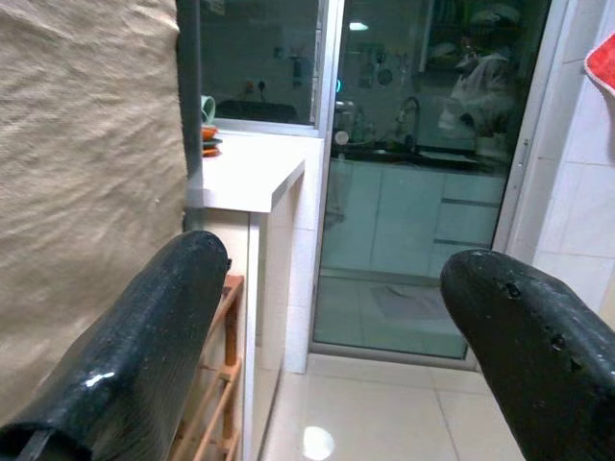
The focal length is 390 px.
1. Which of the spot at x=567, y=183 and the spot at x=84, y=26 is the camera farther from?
The spot at x=567, y=183
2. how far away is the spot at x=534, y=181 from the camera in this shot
~101.8cm
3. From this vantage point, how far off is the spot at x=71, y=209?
~25.3cm
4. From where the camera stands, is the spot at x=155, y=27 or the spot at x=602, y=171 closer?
The spot at x=155, y=27
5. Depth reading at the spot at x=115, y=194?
~29.7cm
